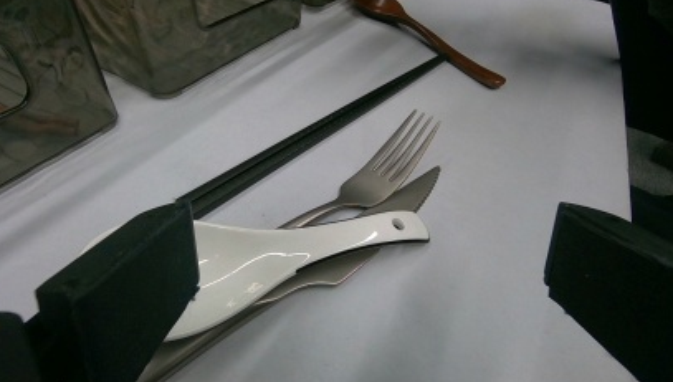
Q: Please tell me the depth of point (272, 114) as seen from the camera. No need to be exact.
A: Approx. 22 centimeters.
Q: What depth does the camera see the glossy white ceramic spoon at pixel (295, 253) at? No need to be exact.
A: Approx. 13 centimeters.
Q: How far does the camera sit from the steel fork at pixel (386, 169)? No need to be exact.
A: Approx. 19 centimeters.
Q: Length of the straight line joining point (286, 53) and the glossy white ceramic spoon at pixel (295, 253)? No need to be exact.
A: Approx. 19 centimeters.
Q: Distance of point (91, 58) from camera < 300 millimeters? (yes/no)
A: Yes.
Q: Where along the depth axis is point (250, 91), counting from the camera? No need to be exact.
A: Approx. 23 centimeters.
